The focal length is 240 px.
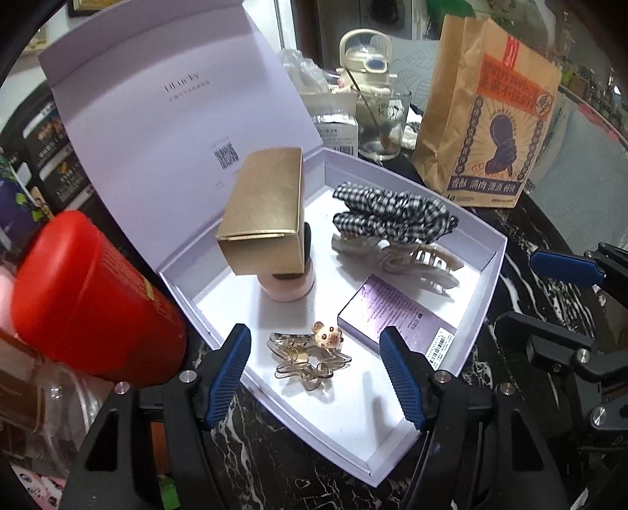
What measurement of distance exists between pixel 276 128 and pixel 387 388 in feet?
0.847

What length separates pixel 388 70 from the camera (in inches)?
11.44

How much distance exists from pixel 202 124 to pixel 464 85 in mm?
247

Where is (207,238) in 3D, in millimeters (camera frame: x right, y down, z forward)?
(-94, -24, 200)

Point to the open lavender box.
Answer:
[487,275]

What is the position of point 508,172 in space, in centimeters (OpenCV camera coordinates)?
(24.8, -11.8, 21.4)

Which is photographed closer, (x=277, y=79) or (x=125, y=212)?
(x=125, y=212)

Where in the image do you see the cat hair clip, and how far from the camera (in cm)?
(310,355), 18.1 cm

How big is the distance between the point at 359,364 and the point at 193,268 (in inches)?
6.55

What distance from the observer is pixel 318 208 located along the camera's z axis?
274mm

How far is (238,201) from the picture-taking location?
137 mm

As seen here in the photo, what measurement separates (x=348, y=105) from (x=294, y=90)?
9.0cm

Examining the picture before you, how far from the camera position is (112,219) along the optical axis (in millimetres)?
153

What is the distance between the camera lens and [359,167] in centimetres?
24.3

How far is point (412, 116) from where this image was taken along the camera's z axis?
425 millimetres

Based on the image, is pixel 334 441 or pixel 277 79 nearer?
pixel 334 441

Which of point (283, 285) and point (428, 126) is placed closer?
point (283, 285)

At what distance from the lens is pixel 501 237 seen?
16.9 cm

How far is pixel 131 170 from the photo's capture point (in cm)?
14.1
